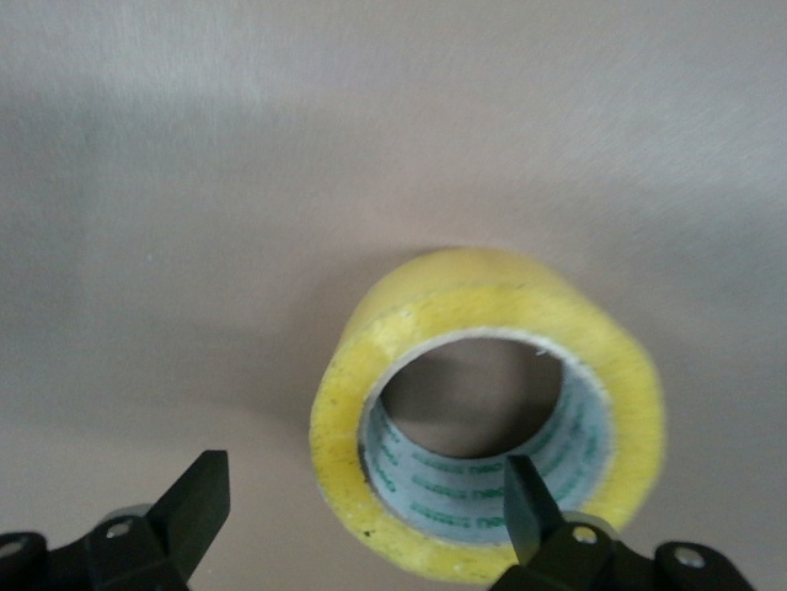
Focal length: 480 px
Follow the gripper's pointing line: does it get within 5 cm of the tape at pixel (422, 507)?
yes

